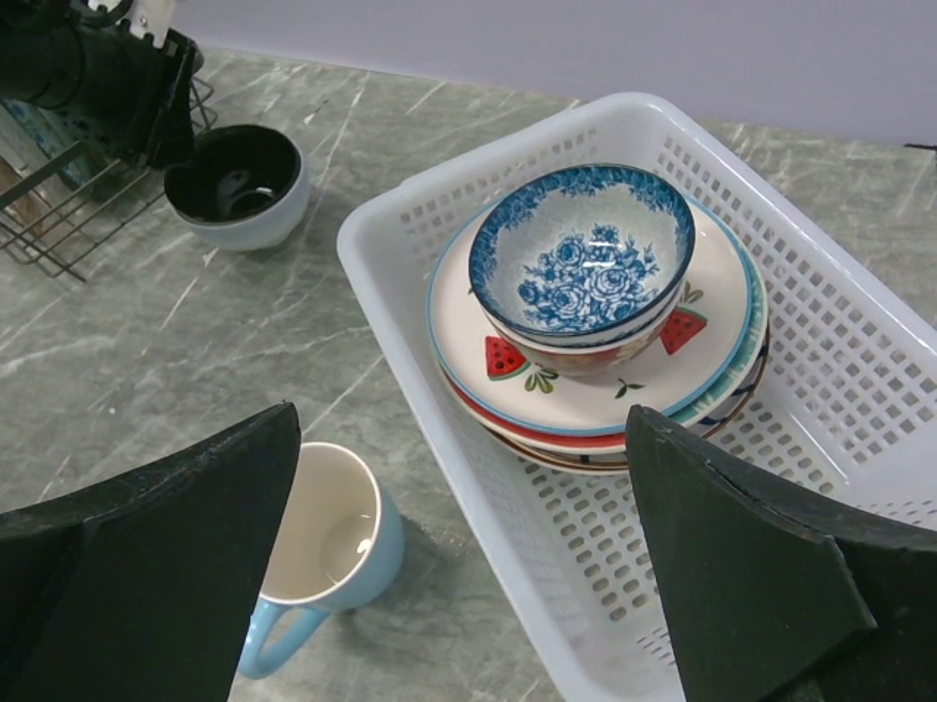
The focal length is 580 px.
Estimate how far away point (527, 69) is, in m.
0.589
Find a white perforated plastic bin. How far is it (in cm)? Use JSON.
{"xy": [838, 417], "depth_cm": 36.3}
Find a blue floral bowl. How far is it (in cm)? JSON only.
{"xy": [580, 256], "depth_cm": 35.1}
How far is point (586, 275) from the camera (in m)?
0.346
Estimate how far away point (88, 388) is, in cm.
47.7
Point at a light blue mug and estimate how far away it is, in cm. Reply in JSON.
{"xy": [337, 556], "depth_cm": 37.8}
